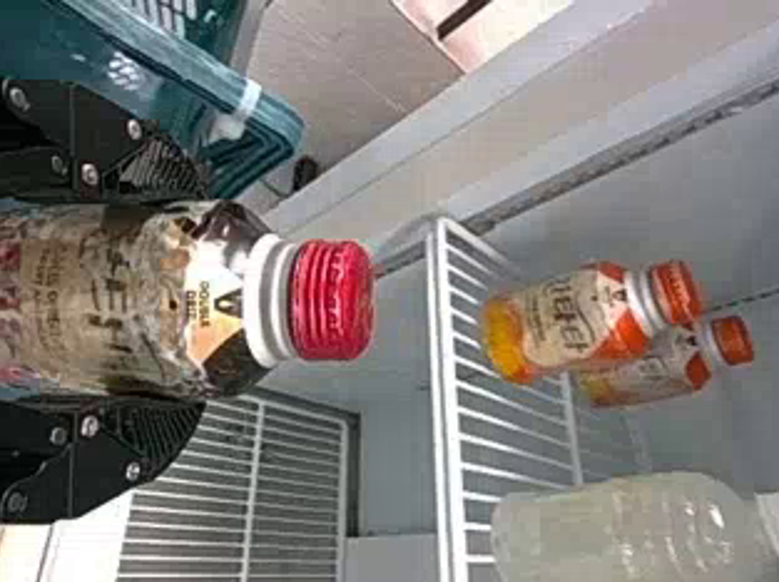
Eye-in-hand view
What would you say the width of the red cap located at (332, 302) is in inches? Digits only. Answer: 1.1
